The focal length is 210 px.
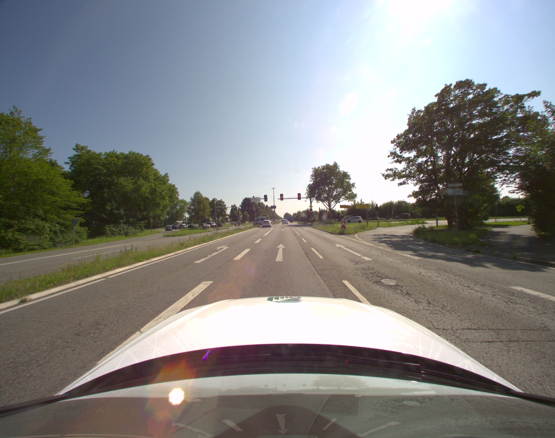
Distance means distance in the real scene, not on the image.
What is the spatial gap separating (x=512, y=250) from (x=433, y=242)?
435 cm

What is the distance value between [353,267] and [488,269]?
382 centimetres

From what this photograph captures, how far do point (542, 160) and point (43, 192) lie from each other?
123 feet

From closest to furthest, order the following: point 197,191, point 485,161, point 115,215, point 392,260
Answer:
point 392,260 < point 485,161 < point 115,215 < point 197,191

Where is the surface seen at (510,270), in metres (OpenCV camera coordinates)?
(6.60, 1.49, 5.99)

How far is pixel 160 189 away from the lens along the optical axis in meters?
39.6

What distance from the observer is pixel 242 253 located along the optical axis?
9628 mm

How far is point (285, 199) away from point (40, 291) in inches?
1590

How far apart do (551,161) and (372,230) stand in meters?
16.3

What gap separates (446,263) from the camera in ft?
22.3

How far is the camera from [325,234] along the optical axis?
19978 millimetres

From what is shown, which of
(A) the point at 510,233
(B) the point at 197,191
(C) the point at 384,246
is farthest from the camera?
(B) the point at 197,191

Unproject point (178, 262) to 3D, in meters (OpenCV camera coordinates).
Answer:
(-4.02, 1.70, 8.07)

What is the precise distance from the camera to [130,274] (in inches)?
247

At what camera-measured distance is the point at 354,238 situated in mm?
16096

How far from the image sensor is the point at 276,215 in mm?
71893

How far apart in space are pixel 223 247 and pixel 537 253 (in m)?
13.5

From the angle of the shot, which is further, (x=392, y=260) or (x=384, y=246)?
(x=384, y=246)

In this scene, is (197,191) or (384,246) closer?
(384,246)

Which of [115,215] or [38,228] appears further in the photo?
[115,215]

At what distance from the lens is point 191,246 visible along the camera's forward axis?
12278 millimetres

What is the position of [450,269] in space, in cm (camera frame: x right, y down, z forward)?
(493, 150, 606)

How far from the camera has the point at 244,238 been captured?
716 inches
